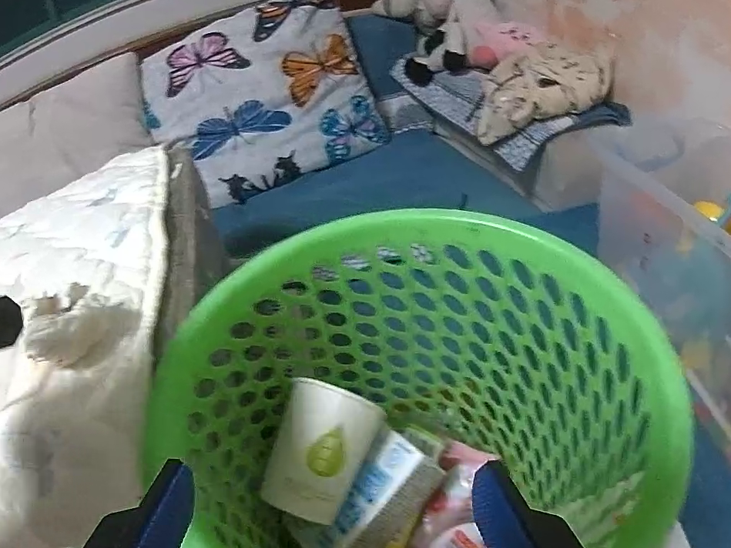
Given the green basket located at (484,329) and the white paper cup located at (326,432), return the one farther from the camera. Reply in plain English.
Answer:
Between the green basket located at (484,329) and the white paper cup located at (326,432), the one lying at greater depth is the green basket.
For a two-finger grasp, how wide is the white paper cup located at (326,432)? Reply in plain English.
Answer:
From the image, the width of the white paper cup located at (326,432) is estimated at 5.5 cm.
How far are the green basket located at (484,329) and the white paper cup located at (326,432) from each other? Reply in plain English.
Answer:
Measured in 3D, the distance from the green basket located at (484,329) to the white paper cup located at (326,432) is 14.0 cm.
